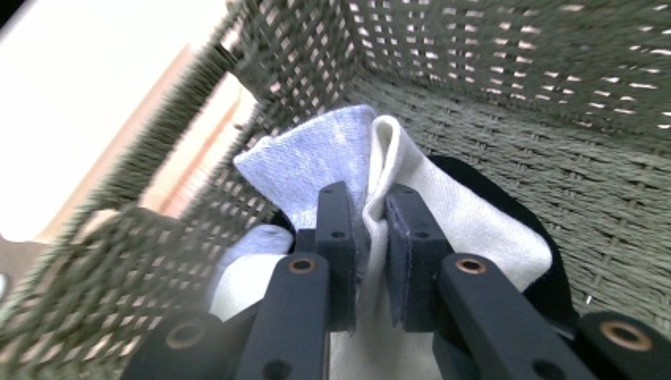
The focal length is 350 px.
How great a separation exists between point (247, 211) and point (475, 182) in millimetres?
142

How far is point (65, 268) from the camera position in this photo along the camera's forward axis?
0.146m

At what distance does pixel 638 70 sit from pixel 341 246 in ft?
0.542

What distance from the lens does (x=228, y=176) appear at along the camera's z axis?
0.646 ft

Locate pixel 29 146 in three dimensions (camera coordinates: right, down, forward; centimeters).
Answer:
(-30.2, -4.2, 33.7)

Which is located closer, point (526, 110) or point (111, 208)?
point (111, 208)

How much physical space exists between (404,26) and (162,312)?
0.731ft

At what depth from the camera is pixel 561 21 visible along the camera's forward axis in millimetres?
151

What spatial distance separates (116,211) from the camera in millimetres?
153

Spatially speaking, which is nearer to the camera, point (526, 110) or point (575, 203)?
point (575, 203)

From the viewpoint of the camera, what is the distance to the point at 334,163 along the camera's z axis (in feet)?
0.440

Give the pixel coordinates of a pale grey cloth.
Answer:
(309, 159)

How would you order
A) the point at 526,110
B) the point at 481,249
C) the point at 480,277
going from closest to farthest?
the point at 480,277
the point at 481,249
the point at 526,110

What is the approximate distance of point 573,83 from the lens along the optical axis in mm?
175

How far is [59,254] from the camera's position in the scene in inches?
5.63

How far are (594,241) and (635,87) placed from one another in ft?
0.245

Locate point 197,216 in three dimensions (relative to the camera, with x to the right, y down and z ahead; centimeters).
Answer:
(-7.6, 1.5, 19.1)

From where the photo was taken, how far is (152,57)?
340 millimetres
